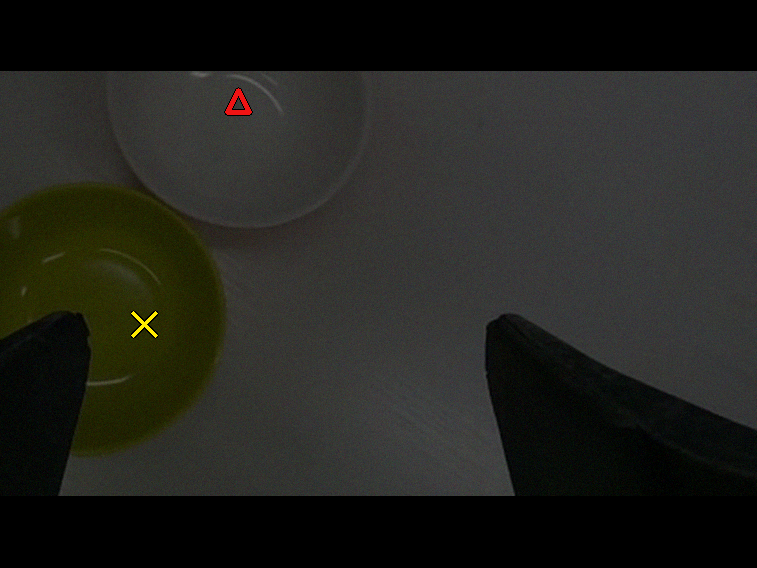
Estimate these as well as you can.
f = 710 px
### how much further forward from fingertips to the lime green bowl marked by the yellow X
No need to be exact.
103 millimetres

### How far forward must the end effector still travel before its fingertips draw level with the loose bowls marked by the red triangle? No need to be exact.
209 millimetres

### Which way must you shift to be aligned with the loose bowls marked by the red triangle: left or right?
left

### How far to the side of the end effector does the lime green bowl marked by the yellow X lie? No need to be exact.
left 74 millimetres

